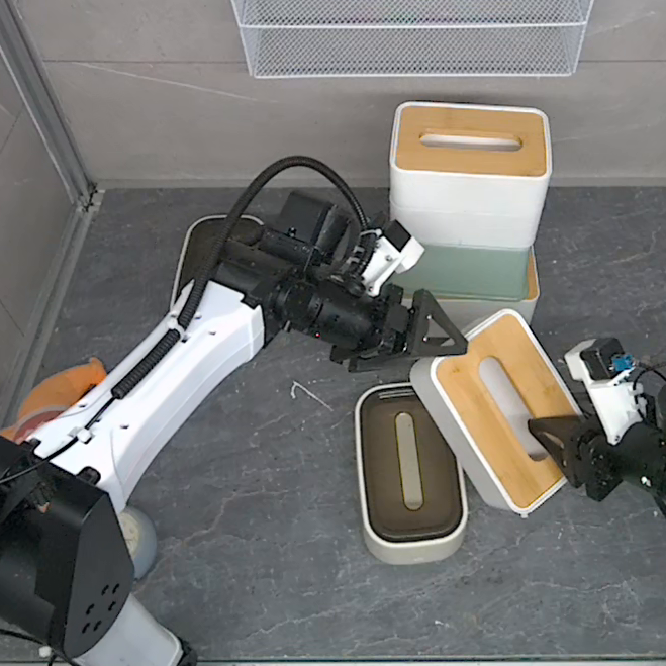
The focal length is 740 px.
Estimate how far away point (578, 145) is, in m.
1.197
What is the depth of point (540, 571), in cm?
84.7
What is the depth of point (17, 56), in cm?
103.8
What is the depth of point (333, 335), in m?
0.686
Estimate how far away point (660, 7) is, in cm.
101.9
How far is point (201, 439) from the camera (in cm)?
94.9
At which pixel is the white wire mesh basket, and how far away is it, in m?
(336, 27), 1.008 m
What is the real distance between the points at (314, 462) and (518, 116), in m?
0.498
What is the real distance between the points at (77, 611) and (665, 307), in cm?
87.4
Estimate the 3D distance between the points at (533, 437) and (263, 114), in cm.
65.4
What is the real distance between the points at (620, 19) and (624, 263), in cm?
35.9
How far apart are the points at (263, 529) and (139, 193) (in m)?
0.614
